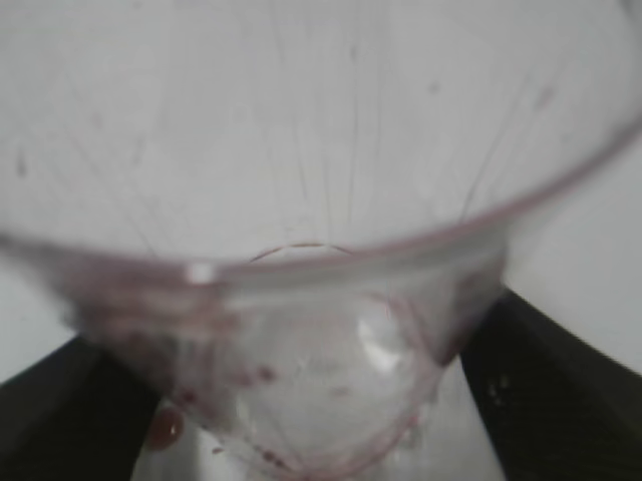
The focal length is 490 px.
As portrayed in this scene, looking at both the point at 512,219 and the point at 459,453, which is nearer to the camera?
the point at 459,453

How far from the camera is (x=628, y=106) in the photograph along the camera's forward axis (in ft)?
0.543

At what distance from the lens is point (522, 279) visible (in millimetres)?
130

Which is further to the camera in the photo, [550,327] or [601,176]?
[601,176]

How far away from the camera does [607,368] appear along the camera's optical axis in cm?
8.3

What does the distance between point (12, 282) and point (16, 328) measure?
1.5 cm

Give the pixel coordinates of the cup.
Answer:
(301, 201)

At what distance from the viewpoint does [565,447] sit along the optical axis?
8.0 cm

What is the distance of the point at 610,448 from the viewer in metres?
0.068

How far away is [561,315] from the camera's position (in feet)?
0.406

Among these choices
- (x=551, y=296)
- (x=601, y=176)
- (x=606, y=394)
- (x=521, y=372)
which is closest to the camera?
(x=606, y=394)

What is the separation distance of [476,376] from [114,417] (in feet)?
0.252

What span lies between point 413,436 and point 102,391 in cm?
6.3

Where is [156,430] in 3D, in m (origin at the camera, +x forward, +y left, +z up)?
(0.107, 0.036, -0.045)

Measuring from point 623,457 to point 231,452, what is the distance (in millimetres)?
73

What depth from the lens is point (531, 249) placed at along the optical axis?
0.136 meters

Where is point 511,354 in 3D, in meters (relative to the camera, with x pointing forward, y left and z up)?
(0.098, -0.037, -0.026)

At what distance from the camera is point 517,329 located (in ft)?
0.316
